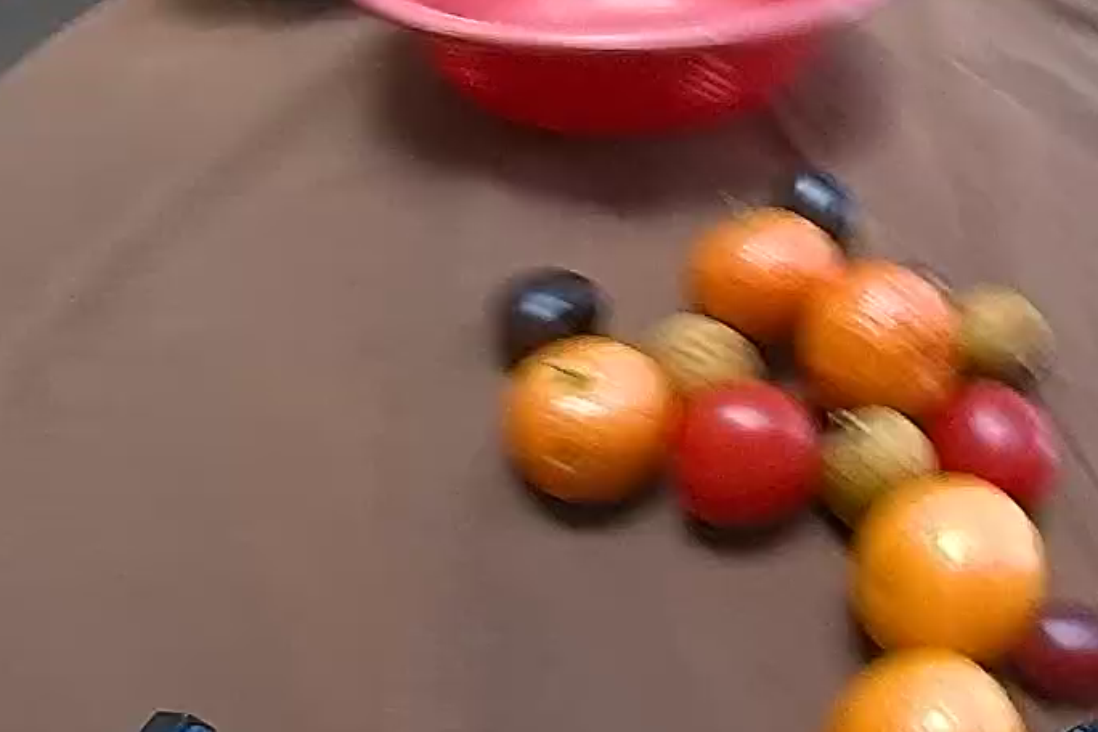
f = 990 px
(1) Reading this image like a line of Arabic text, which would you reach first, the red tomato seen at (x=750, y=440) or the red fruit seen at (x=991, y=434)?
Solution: the red fruit
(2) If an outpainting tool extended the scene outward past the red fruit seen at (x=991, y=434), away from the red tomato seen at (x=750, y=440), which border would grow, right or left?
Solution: right
